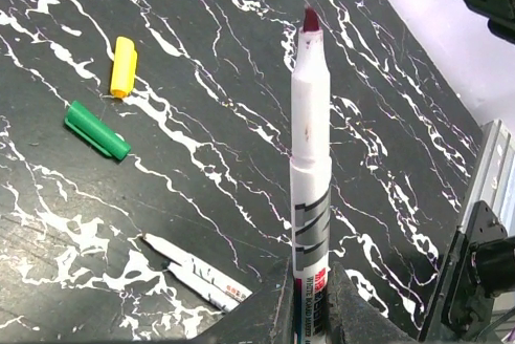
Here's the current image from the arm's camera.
**How far is the green cap at (96,130) from me, looking through this camera? No need to be exact.**
The depth is 249 millimetres.

**What depth does the camera see the upright white pen at? No need to be exact.**
The depth is 94 millimetres.

**Hey, how wide's the green cap at (96,130)? No need to be exact.**
Roughly 16 millimetres.

**Estimate the camera's range to the yellow cap at (122,65). No need to be exact.**
It's about 273 millimetres away.

